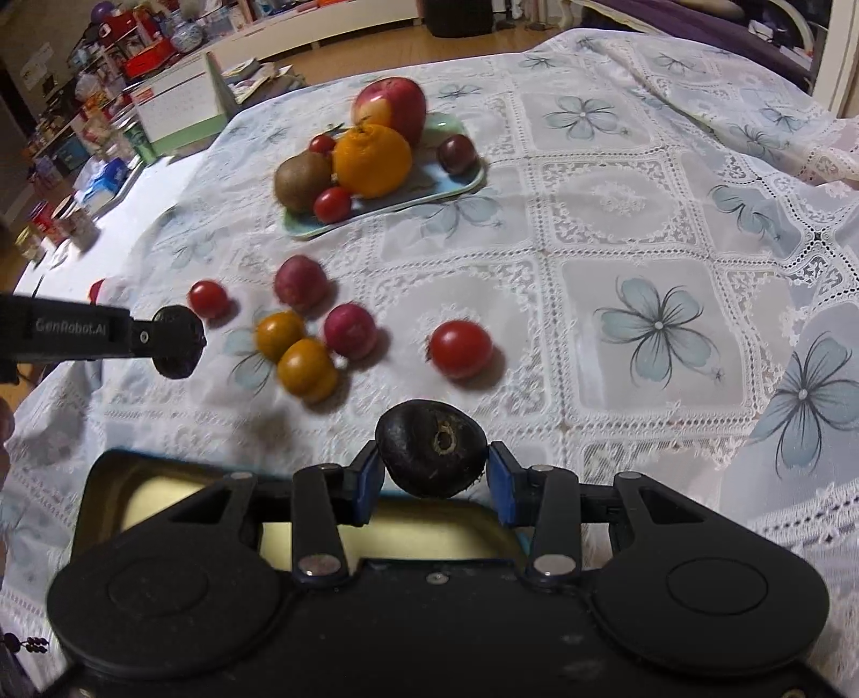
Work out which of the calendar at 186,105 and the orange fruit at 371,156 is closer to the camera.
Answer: the orange fruit
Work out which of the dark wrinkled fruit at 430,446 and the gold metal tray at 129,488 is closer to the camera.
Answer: the dark wrinkled fruit
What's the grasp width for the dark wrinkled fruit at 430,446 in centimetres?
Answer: ~3.5 cm
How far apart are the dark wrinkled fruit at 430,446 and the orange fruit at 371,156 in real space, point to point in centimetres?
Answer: ~26.6 cm
